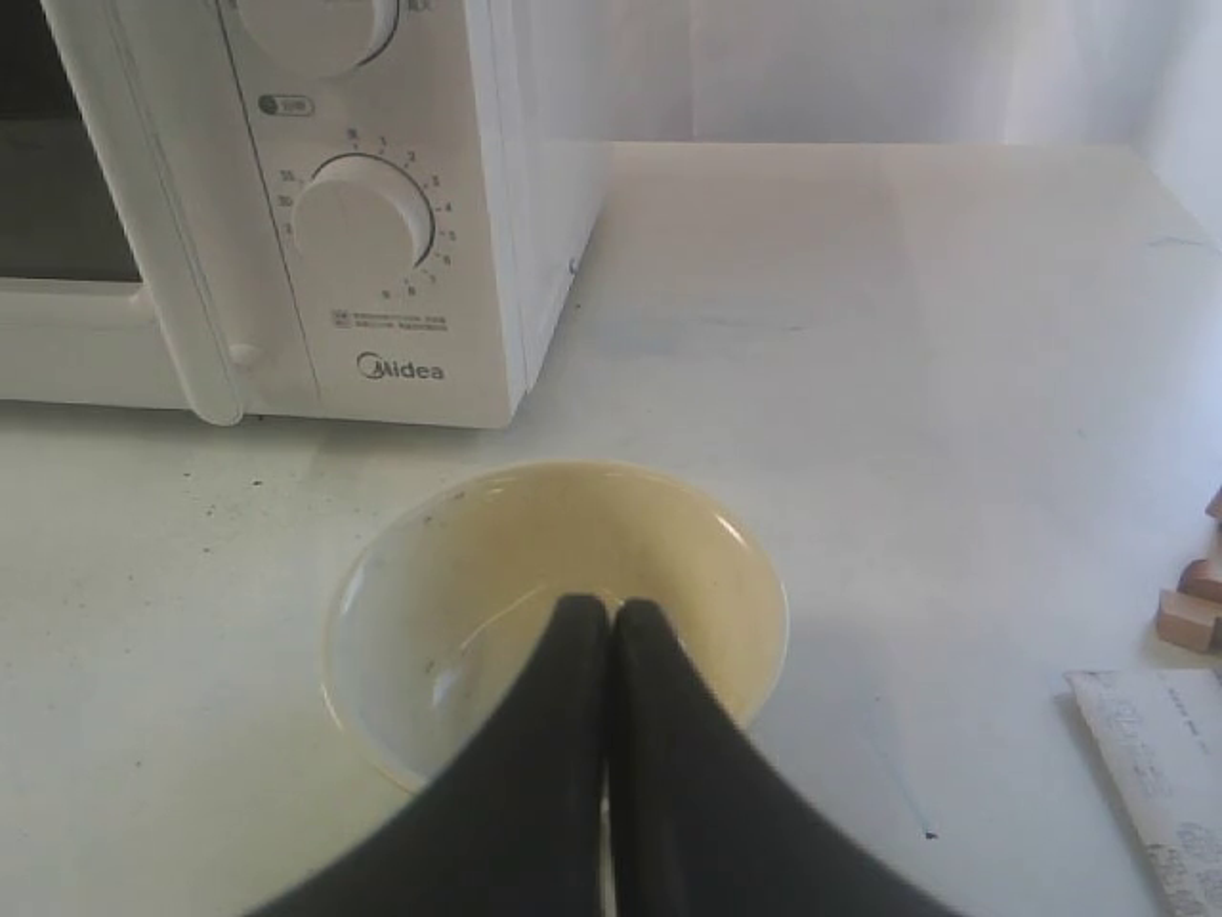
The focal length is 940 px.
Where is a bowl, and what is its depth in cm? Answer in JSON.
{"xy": [459, 621], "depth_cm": 31.5}
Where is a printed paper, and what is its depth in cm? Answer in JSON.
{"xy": [1154, 755], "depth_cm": 27.1}
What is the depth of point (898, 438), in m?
0.403
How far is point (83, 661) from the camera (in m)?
0.332
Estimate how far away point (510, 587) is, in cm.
32.6
